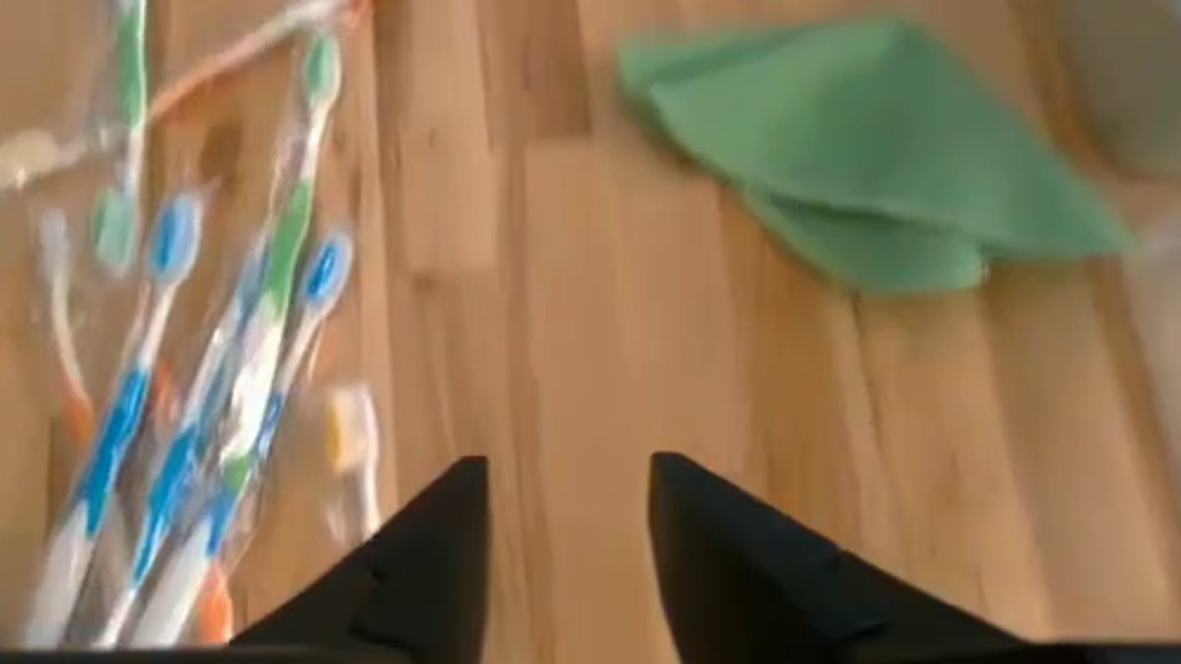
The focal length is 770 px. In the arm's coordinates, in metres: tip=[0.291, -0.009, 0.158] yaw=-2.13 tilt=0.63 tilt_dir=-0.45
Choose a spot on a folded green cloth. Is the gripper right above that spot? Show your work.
Folded green cloth: pixel (872, 150)
Spot straight below the gripper: (574, 523)
Error right in the picture ~ 0.110 m
Error up in the picture ~ 0.133 m
Picture right, in the arm's axes = (cos(yaw), sin(yaw)) = (cos(-2.13), sin(-2.13)) = (-0.531, -0.848)
Picture up, in the arm's axes = (-sin(yaw), cos(yaw)) = (0.848, -0.531)
Move = error right * picture right + error up * picture up = 0.110 * (-0.531, -0.848) + 0.133 * (0.848, -0.531) = (0.054, -0.164) m
New position = tip + move = (0.291, -0.009) + (0.054, -0.164) = (0.345, -0.173) m
Distance to move = sqrt(0.054**2 + (-0.164)**2) = 0.173 m
Lined up (within 0.02 m)? 0.173 >= 0.02, so no
